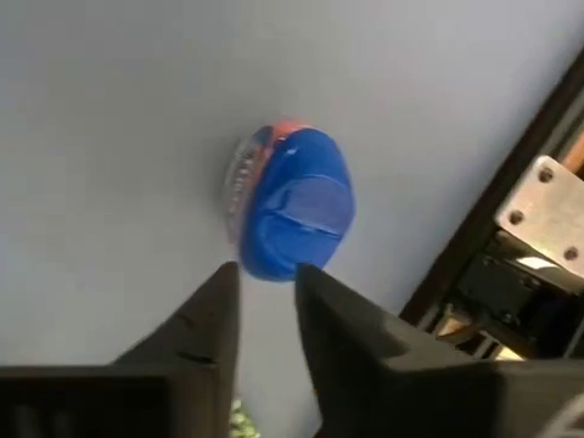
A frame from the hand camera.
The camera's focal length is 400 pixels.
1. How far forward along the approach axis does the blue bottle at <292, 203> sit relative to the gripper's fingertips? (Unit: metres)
Roughly 0.046 m.
